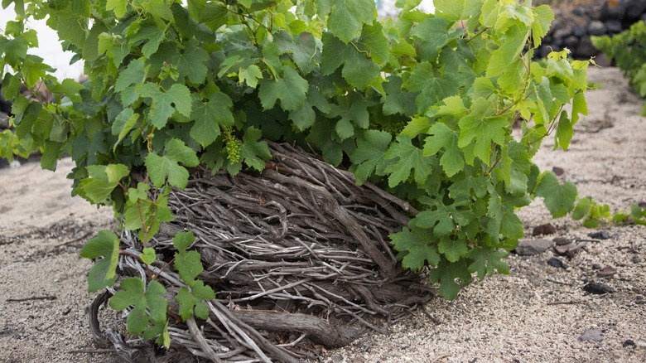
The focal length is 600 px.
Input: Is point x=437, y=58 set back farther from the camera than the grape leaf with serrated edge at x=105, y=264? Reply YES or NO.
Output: YES
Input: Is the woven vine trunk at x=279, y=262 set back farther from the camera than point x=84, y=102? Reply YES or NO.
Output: NO
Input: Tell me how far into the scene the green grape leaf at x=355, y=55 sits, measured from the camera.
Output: about 107.7 centimetres
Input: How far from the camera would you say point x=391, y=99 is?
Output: about 115.2 centimetres
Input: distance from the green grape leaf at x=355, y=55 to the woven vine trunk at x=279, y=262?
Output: about 40.3 centimetres
